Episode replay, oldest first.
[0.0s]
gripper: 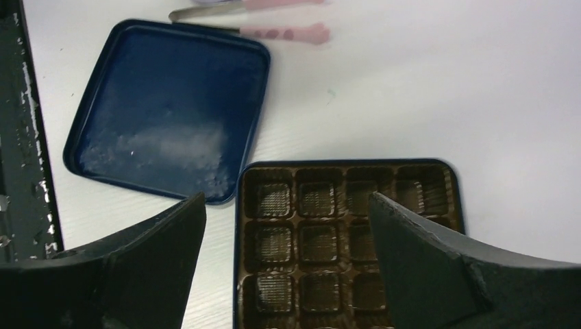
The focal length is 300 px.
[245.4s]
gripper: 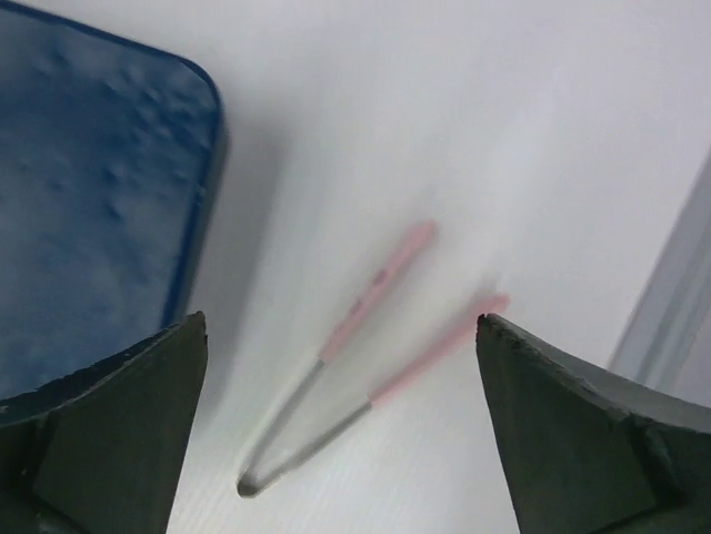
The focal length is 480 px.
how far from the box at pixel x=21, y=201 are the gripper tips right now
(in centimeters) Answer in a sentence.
That's about 14.5 cm.
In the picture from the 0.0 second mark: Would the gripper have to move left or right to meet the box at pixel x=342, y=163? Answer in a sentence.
Pretty sure it's right.
